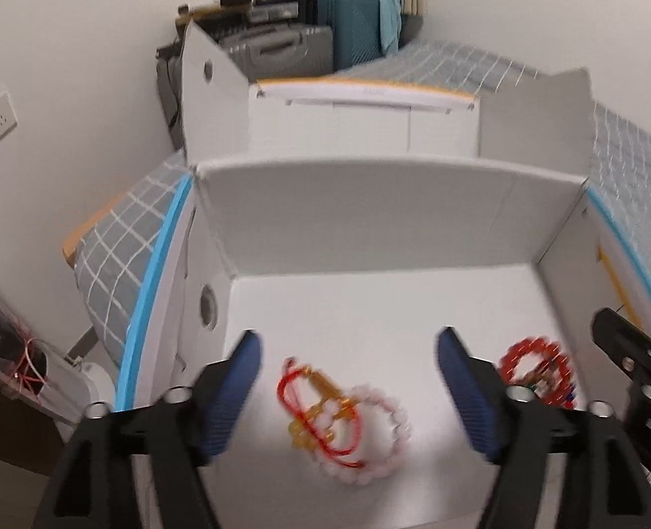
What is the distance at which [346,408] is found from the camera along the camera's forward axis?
196 millimetres

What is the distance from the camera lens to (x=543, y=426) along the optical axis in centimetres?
5.3

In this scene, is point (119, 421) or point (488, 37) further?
point (488, 37)

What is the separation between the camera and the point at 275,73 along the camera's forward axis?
62.6 cm

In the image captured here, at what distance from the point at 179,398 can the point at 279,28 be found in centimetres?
87.1

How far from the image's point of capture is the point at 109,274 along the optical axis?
28.4 cm

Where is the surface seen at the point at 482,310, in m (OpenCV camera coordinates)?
(0.146, 0.044, 0.257)

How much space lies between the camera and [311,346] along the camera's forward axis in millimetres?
241

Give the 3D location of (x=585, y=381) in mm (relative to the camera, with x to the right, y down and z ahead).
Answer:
(242, 113, 193)

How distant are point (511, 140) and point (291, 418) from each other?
0.40m

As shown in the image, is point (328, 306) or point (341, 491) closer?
point (341, 491)

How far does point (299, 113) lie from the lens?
383mm

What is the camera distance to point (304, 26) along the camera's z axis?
667 mm

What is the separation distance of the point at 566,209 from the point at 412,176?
16.8 cm

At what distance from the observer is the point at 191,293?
0.613 feet

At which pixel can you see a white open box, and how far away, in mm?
[350, 212], 228 mm

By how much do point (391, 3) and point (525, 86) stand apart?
83.5cm

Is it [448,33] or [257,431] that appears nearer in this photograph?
[257,431]

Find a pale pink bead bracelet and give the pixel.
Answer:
[389, 427]
